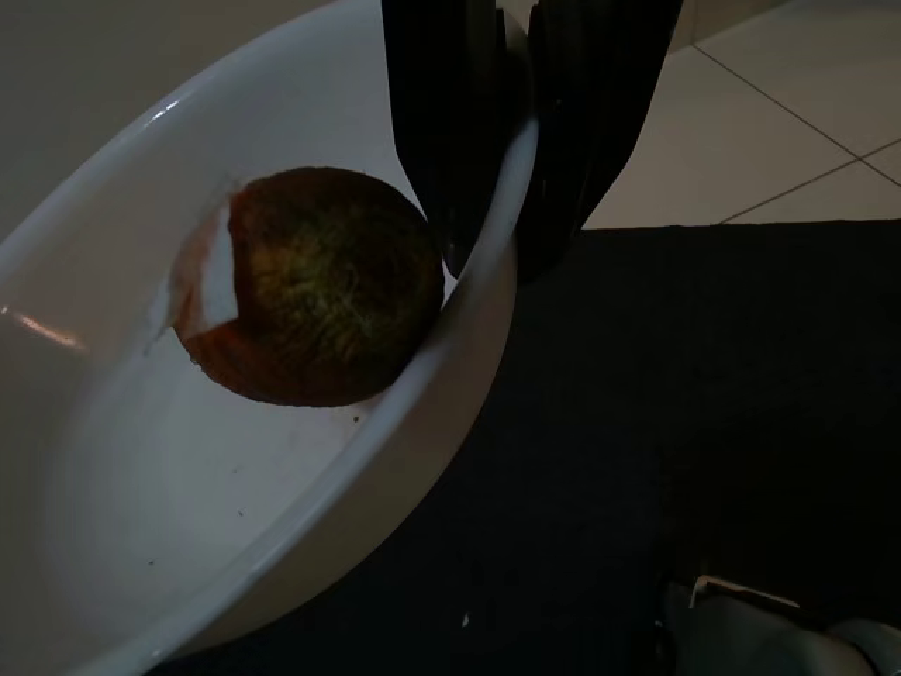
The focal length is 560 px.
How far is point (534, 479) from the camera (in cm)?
46.3
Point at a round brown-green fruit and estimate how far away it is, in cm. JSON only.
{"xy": [317, 289], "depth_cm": 6.9}
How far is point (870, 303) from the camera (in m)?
0.459
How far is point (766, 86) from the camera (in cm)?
64.7
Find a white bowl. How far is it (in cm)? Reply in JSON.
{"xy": [213, 493], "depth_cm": 13.2}
